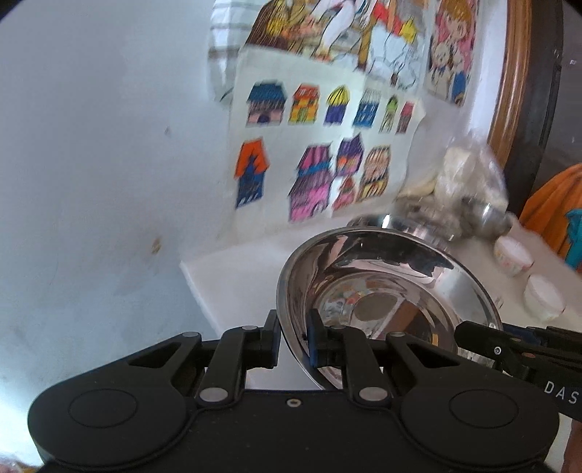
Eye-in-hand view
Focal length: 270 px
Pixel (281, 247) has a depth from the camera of 347 mm.
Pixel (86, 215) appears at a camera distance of 209 mm.
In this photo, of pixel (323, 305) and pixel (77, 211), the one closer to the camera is pixel (323, 305).
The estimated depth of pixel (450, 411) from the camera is 47 mm.
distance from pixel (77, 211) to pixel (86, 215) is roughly 11 mm
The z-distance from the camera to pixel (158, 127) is 213 mm.
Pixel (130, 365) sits 64 mm from the camera.
